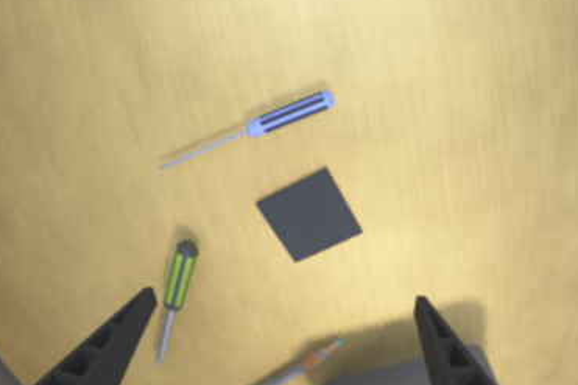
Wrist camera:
<question>Quick one: lateral offset from the jaws to the tile at (310, 215)? Answer in metres. Just the number. Use signs: + is right.</question>
<answer>0.009</answer>
<question>In this image, is the screwdriver at (271, 122) less than 0.2 meters from the tips of the fingers?</question>
<answer>Yes.</answer>
<question>Robot self-check: advance 0.04 meters in gripper direction; still short of the tile at (310, 215)?</question>
<answer>Yes.</answer>
<question>If you want to line up with the screwdriver at (176, 290), is it a left or a right move?</question>
<answer>left</answer>
